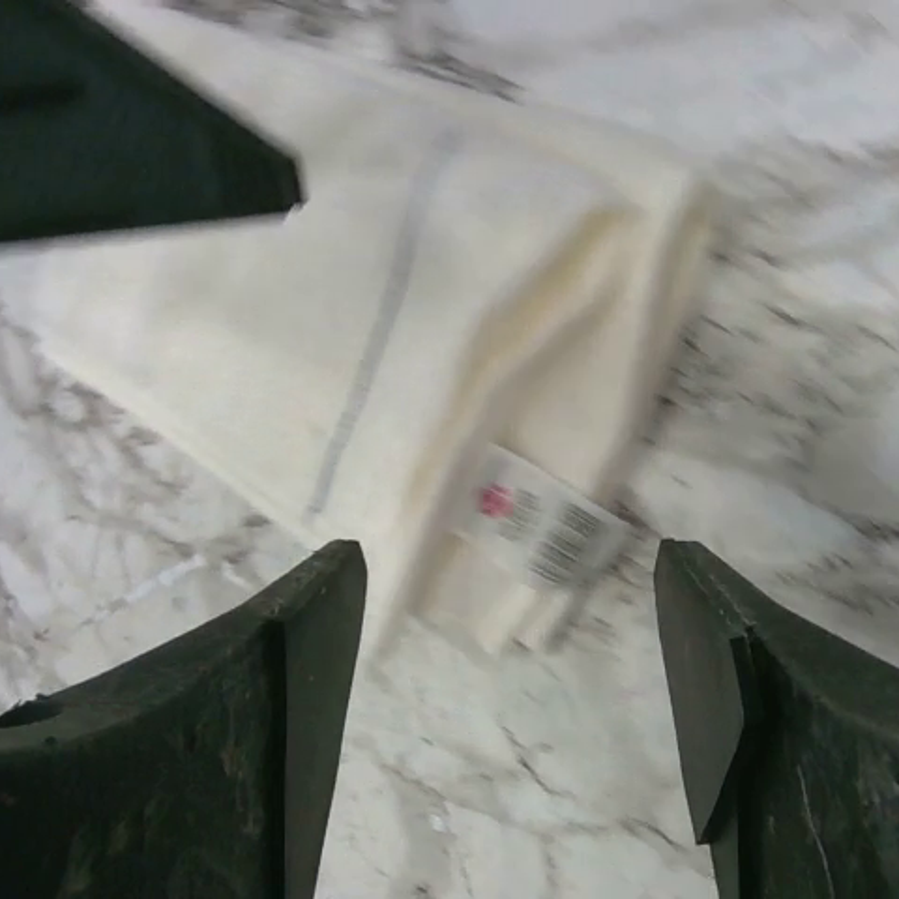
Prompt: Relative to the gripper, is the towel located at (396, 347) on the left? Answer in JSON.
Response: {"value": true}

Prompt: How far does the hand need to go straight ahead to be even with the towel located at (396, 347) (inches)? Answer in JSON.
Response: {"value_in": 5.0}

